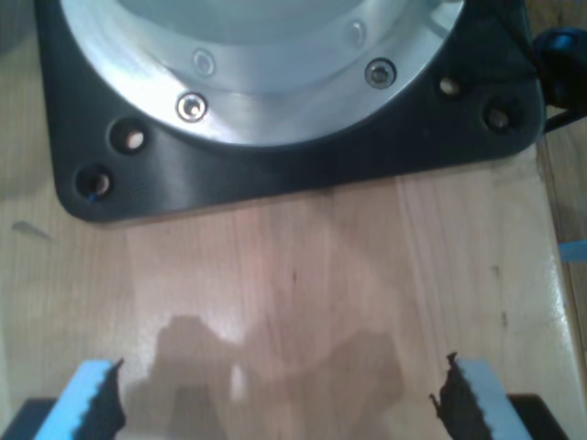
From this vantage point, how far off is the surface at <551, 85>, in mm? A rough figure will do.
About 166mm
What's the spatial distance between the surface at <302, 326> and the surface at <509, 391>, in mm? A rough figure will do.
About 63mm
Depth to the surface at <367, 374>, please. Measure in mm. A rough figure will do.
About 168mm
